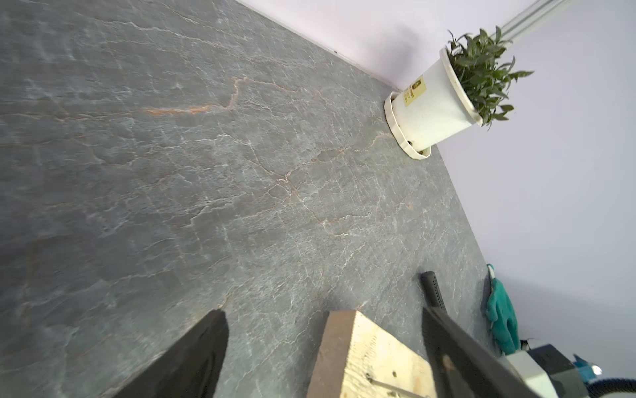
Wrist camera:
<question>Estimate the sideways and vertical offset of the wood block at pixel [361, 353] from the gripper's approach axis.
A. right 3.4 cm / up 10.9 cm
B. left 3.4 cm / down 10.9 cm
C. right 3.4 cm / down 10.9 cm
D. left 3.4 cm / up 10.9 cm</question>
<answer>C.</answer>
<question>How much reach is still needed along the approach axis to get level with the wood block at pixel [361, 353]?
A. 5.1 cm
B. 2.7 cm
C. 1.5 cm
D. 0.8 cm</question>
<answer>A.</answer>
